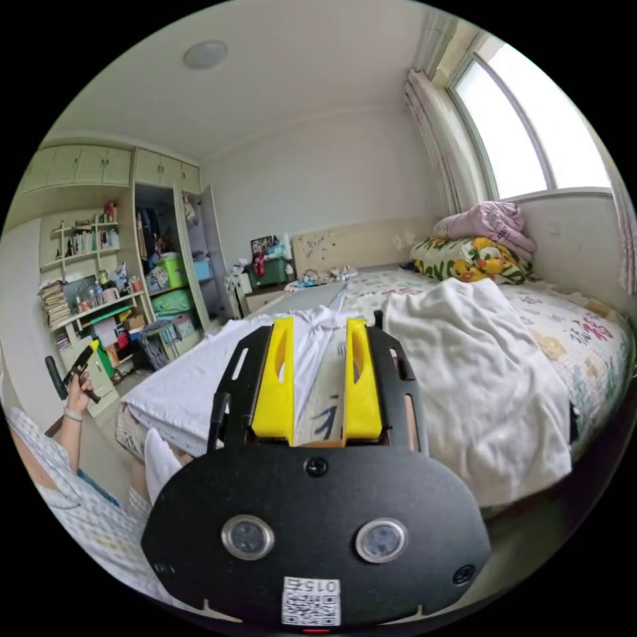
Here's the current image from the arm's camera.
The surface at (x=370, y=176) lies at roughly 2491 mm from the camera.
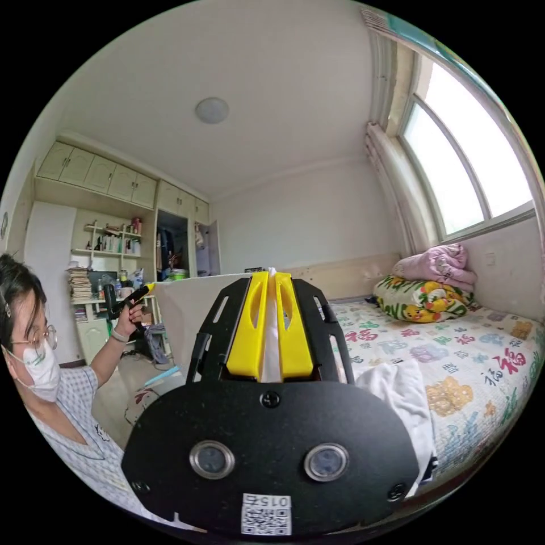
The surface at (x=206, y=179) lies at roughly 3317 mm from the camera.
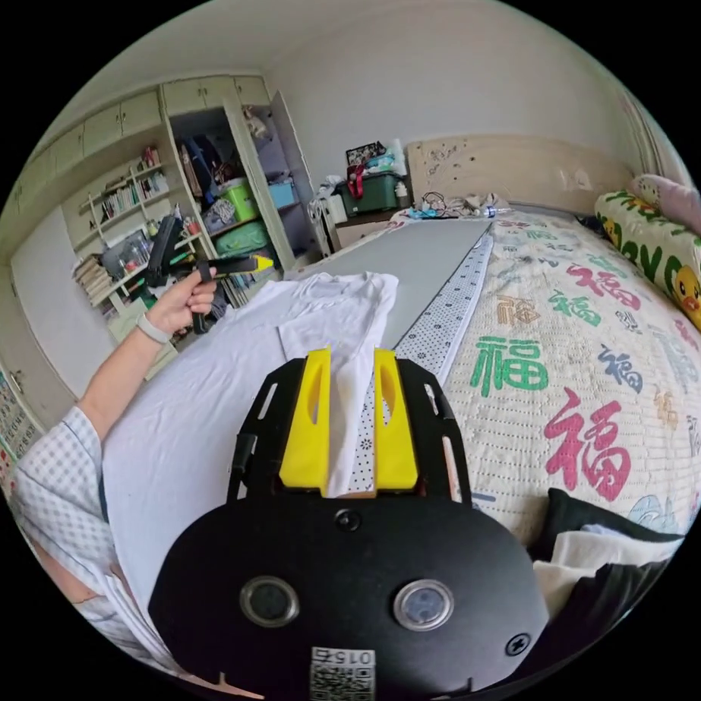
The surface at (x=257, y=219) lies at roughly 2518 mm from the camera.
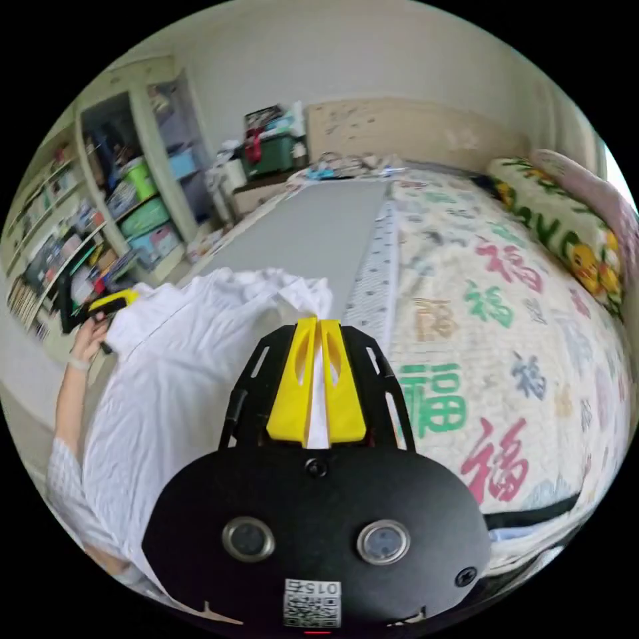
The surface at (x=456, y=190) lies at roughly 916 mm from the camera.
